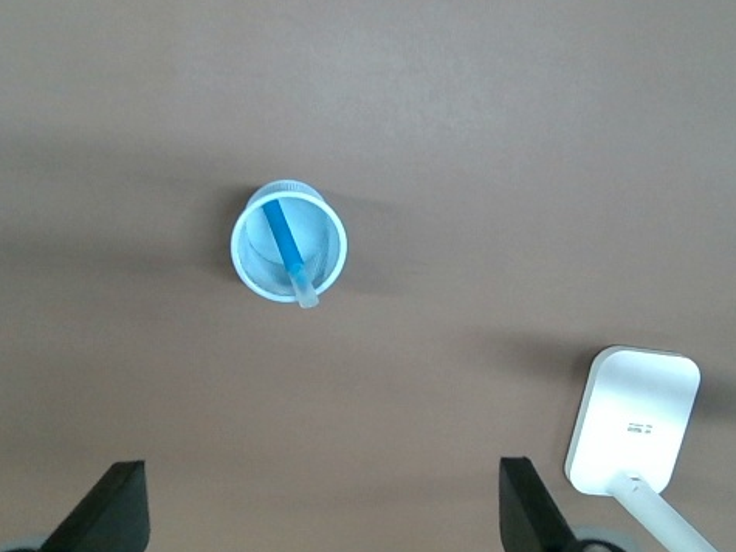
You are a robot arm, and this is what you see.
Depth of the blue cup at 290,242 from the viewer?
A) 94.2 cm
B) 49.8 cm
B
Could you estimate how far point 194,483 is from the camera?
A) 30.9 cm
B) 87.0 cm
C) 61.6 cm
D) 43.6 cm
C
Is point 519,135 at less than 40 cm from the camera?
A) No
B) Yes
A
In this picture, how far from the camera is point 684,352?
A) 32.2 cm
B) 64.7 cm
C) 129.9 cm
B
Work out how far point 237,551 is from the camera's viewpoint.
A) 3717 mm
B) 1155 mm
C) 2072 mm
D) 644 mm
D
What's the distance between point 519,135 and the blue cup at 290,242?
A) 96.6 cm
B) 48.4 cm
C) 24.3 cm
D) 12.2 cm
C
